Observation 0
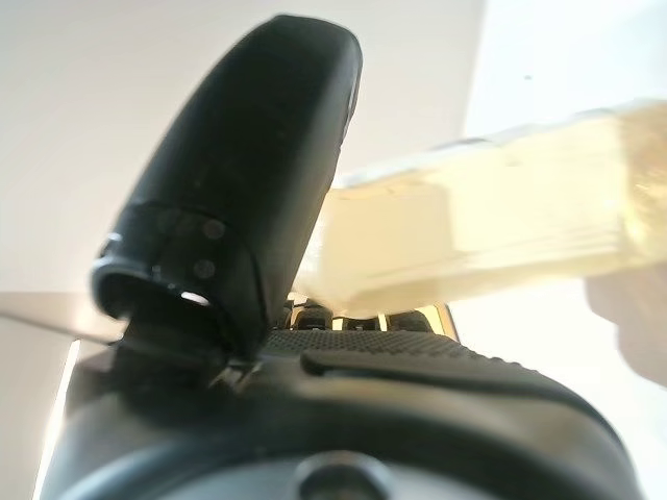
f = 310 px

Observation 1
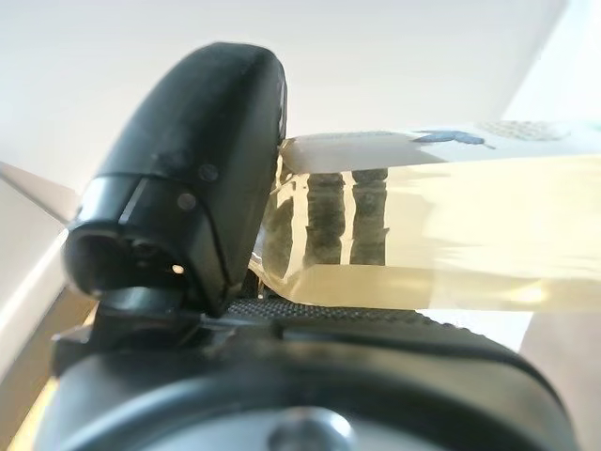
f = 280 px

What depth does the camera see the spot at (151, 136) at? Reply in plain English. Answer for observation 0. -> I'd say 10 inches.
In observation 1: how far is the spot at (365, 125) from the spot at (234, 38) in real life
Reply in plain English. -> It's about 5 inches.
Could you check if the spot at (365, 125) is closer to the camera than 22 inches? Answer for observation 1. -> Yes.
